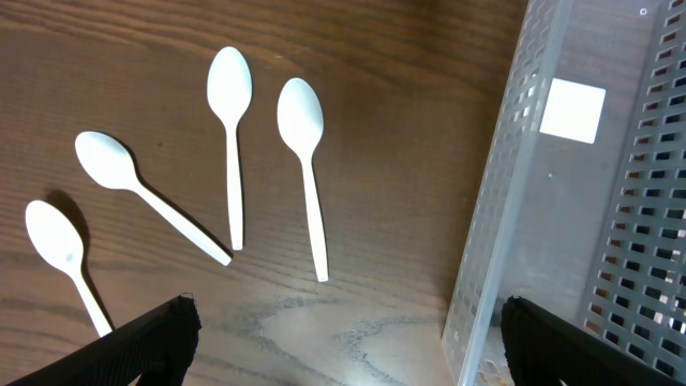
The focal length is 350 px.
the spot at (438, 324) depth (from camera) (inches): 11.4
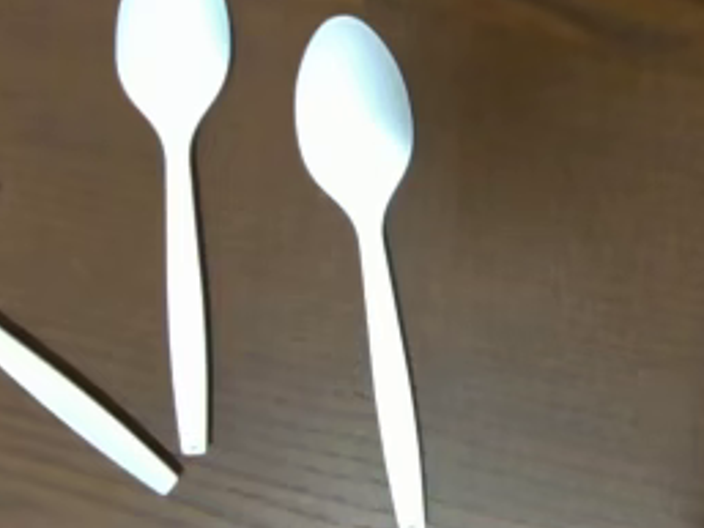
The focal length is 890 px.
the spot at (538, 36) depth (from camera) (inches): 11.2
